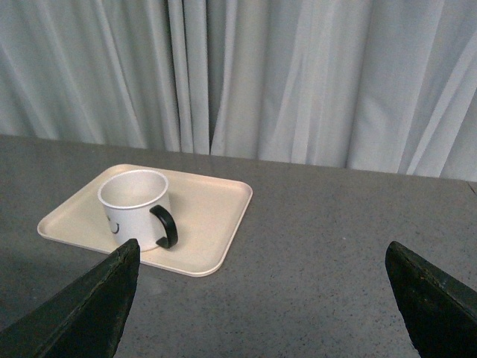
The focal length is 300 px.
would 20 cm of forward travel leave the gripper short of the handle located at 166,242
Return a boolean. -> True
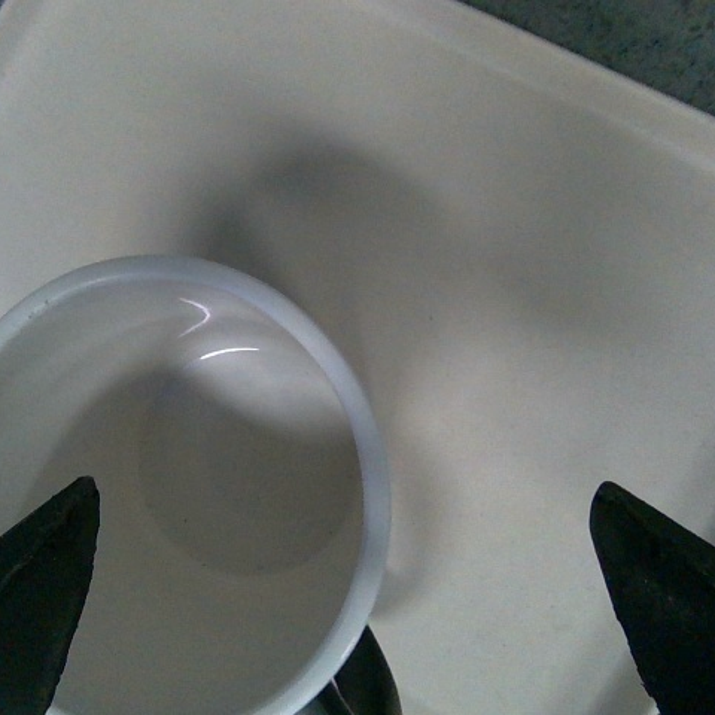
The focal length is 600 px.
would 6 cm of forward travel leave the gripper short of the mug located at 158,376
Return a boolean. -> True
